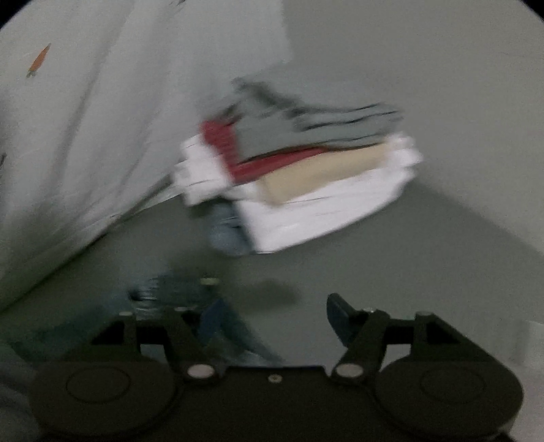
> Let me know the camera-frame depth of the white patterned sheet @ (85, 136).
Approx. 11.9 inches
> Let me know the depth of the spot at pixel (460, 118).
Approx. 10.8 inches
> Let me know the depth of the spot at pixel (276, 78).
Approx. 11.7 inches
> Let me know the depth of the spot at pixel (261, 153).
Approx. 10.2 inches
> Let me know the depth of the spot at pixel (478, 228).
Approx. 11.5 inches
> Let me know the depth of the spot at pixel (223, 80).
Approx. 16.9 inches
